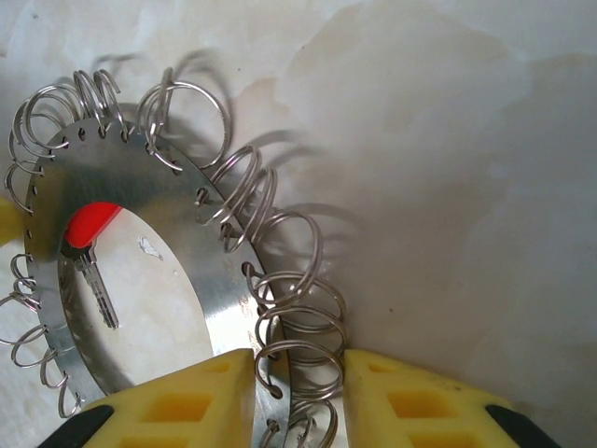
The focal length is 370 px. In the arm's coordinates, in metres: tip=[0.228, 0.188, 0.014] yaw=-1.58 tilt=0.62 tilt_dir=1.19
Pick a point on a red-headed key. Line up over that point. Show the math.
Red-headed key: at (89, 224)
Going straight down, the gripper lands at: (310, 357)
Offset right in the picture ≈ -0.093 m
Offset up in the picture ≈ 0.026 m
Picture right, in the arm's axes = (cos(yaw), sin(yaw)) = (cos(-1.58), sin(-1.58)) = (-0.009, -1.000)
Picture up, in the arm's axes = (-sin(yaw), cos(yaw)) = (1.000, -0.009)
Move = offset right * picture right + offset up * picture up = -0.093 * (-0.009, -1.000) + 0.026 * (1.000, -0.009) = (0.027, 0.093) m
New position = tip + move = (0.228, 0.188) + (0.027, 0.093) = (0.255, 0.281) m
Distance to move = sqrt(0.027^2 + 0.093^2) = 0.097 m
Lined up before moving (within 0.02 m)? 0.097 >= 0.02, so no
